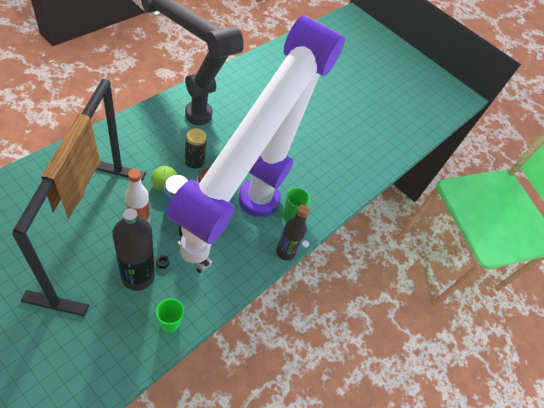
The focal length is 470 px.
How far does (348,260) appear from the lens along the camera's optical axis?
2.299 meters

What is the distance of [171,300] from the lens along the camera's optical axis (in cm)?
116.4

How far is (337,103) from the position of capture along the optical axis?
179.9cm

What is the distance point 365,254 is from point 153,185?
1272mm

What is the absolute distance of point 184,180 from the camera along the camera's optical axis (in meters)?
1.312

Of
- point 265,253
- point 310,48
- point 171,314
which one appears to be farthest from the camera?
point 265,253

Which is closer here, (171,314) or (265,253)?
(171,314)

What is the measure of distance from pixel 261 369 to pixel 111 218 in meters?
0.957

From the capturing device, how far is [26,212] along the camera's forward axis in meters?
0.914

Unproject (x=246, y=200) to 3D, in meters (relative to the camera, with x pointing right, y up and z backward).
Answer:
(-0.076, 0.012, -1.433)

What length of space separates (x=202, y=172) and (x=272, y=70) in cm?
66.8

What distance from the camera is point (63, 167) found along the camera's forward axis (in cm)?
99.7

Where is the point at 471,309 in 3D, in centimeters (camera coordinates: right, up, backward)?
(96.0, -51.0, -226.8)

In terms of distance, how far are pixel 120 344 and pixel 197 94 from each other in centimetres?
78.2

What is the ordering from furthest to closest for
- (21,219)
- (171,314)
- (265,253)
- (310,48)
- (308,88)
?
1. (265,253)
2. (171,314)
3. (308,88)
4. (310,48)
5. (21,219)

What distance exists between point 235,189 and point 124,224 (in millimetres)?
259

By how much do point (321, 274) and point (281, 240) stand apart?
3.148ft

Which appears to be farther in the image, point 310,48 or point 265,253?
point 265,253

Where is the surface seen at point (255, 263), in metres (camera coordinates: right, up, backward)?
(-0.048, -0.173, -1.357)

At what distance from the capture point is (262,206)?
4.693 feet

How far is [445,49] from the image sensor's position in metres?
1.990

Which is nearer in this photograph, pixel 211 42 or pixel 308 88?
pixel 308 88

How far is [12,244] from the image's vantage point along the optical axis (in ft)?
4.135
